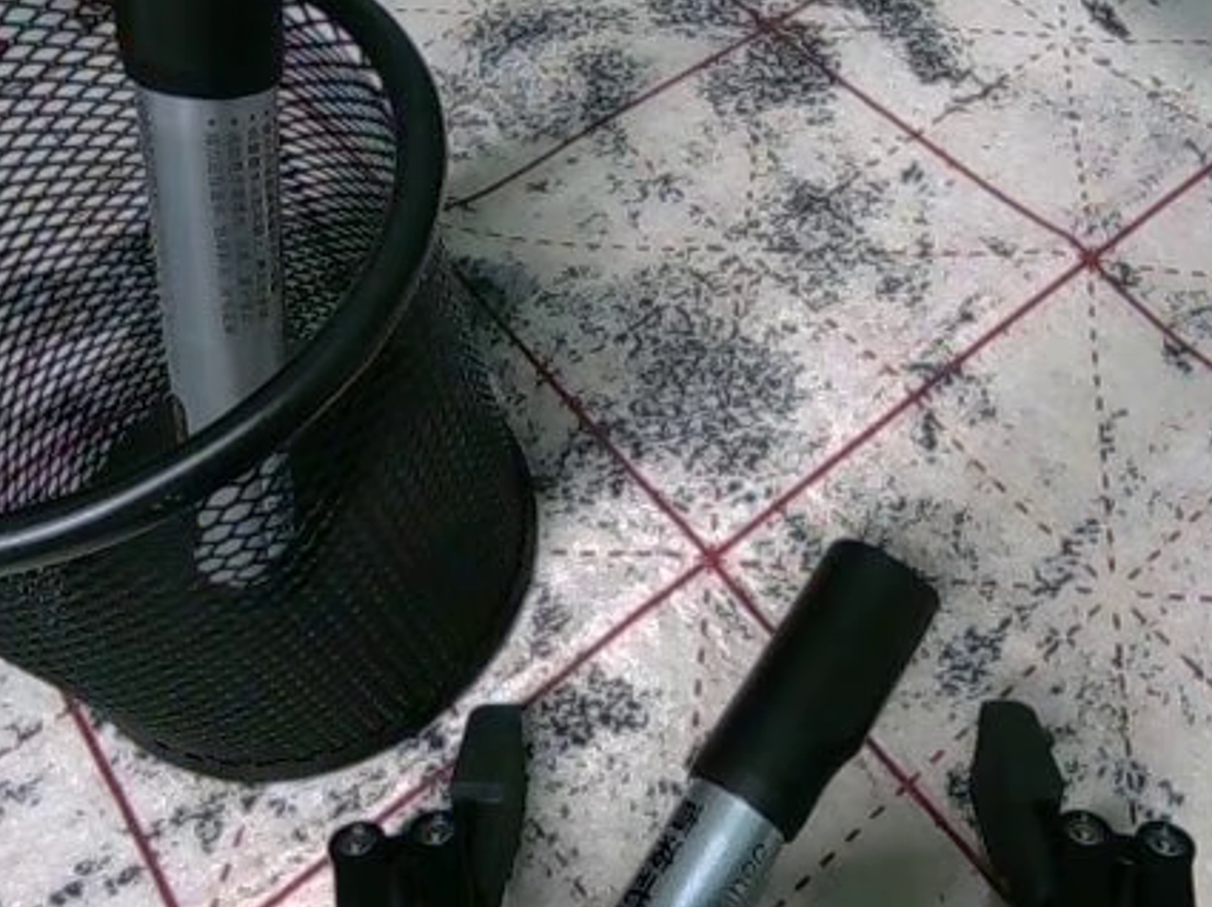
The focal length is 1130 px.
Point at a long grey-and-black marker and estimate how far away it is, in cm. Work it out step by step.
Position in the image: (814, 691)
Endpoints: (699, 751), (805, 818)
Apparent size = √((805 − 699)² + (818 − 751)²) = 125 px
Real size ≈ 1.8 cm
Distance = focal length × real size / apparent size = 1130 × 1.8 / 125 = 16.3 cm
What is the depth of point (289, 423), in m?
0.105
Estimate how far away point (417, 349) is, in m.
0.130
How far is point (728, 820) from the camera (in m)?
0.161
